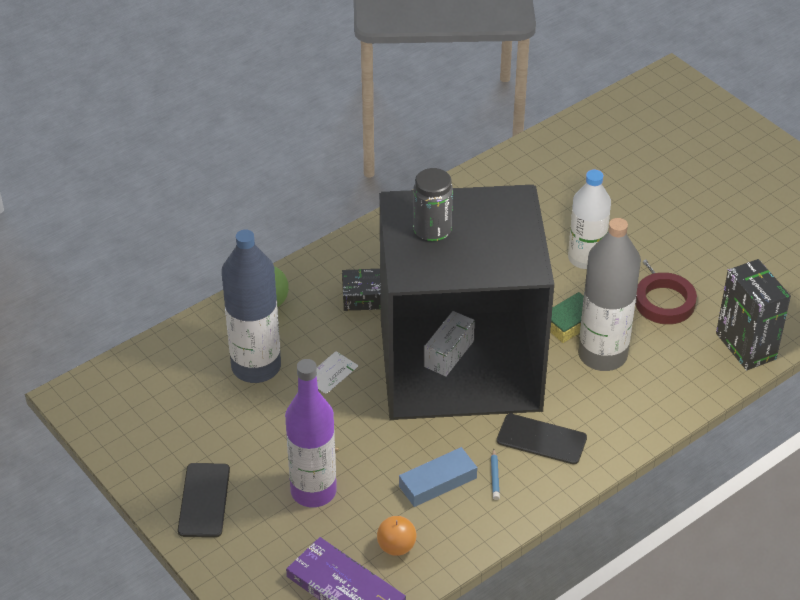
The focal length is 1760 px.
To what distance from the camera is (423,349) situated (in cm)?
310.0

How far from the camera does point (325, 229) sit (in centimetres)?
440.6

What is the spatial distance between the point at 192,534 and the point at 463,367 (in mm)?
572

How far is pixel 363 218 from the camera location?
3.346 meters

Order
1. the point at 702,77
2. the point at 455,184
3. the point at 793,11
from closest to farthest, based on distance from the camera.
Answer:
the point at 455,184
the point at 702,77
the point at 793,11

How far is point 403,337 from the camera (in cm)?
312.0

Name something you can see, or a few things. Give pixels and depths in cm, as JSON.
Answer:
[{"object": "bottle", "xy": [310, 441], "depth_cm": 274.5}, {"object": "box", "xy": [449, 343], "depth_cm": 303.4}]

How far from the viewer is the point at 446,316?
315.6 centimetres

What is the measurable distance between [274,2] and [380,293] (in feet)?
7.119

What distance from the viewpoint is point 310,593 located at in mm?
2745

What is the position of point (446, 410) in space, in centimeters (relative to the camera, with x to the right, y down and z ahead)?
(7.9, 18.9, 300.1)

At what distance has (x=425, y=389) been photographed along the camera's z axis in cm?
303.4

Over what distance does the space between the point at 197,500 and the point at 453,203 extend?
0.645 m

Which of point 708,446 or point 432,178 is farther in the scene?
point 708,446

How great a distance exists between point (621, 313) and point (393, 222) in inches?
16.63

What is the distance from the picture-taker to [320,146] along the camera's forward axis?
4629mm

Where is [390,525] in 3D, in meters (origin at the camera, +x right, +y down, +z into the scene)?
(-0.015, 0.355, 2.768)

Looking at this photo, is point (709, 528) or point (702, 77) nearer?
point (709, 528)
